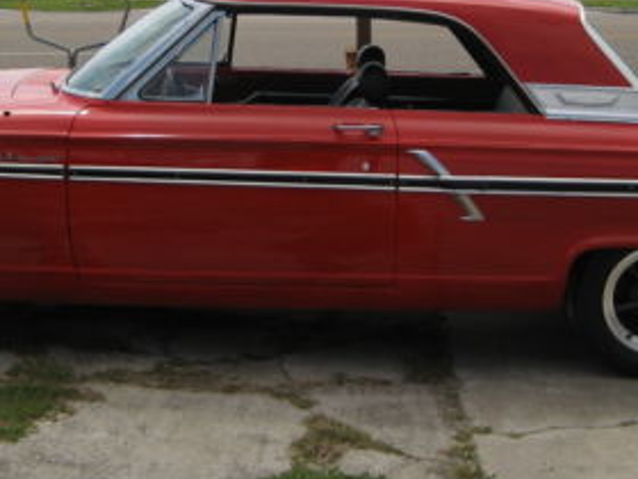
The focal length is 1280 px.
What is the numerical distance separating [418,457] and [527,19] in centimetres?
173

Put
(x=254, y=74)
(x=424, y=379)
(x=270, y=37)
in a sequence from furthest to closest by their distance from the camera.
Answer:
(x=270, y=37), (x=254, y=74), (x=424, y=379)

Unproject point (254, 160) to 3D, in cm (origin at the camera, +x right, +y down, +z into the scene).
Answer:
(-23, -28, 454)

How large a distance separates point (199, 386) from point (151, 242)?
54cm

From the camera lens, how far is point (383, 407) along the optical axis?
4491 millimetres

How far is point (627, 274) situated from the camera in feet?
15.7

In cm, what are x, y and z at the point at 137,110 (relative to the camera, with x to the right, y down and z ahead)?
(-66, -47, 465)

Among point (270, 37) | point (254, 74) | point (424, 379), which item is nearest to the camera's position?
point (424, 379)

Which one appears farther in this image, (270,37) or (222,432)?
(270,37)

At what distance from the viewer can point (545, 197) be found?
456cm

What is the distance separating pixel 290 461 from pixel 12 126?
1.60 meters

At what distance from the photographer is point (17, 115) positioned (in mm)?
4654

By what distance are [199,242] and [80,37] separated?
1586 cm

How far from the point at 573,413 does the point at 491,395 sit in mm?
308

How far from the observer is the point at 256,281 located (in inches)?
183

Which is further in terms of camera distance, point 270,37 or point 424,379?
point 270,37

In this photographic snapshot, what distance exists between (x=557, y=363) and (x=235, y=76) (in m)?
1.92

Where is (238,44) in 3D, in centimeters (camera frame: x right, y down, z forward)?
(-39, -93, 605)

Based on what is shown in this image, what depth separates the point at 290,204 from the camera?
456 centimetres

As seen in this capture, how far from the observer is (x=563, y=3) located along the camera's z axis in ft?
16.4

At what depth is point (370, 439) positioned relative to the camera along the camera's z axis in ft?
13.8

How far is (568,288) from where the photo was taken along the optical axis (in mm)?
4806

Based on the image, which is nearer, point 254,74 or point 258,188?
point 258,188
